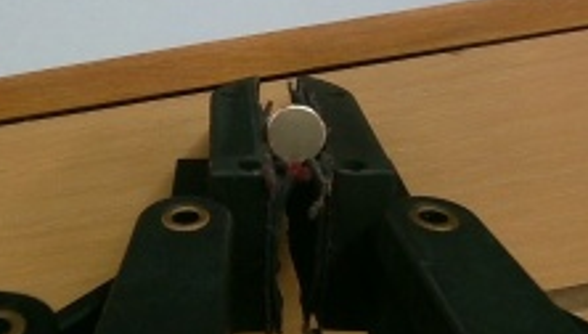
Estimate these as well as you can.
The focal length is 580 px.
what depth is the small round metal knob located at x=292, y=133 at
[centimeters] 8.4 centimeters.
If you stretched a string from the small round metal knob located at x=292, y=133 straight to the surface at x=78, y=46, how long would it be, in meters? 0.319 meters.
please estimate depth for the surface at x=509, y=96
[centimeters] 11.6 centimeters.
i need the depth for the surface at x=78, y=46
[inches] 14.2 inches.
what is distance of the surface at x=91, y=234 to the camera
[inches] 4.3 inches.
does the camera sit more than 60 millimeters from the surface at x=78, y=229 Yes.
